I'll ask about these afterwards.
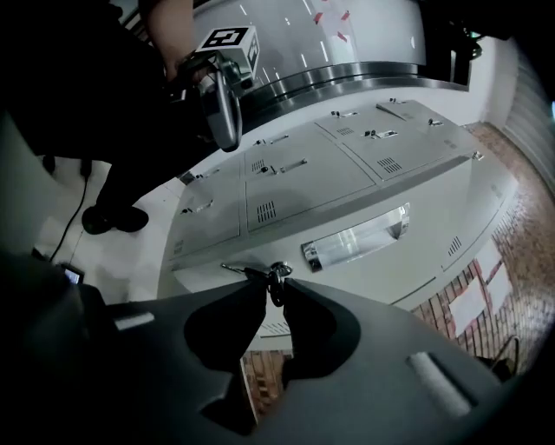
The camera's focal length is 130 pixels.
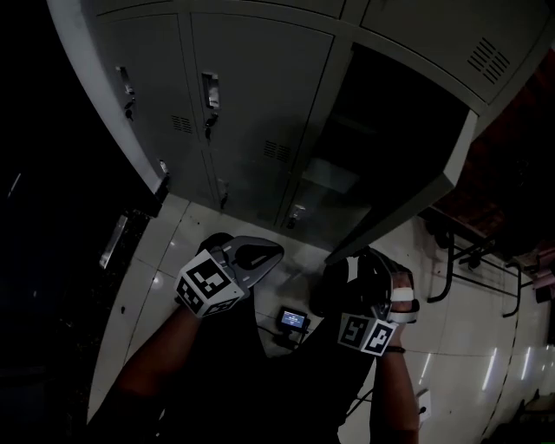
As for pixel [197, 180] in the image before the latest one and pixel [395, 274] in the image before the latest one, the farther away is pixel [197, 180] in the image before the latest one.
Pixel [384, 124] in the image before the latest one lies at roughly 453 mm from the camera.
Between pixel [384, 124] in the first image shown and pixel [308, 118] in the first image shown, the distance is 425 mm.
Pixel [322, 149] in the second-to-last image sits 495 mm from the camera.
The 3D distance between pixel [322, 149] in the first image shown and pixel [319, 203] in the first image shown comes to 280 mm.
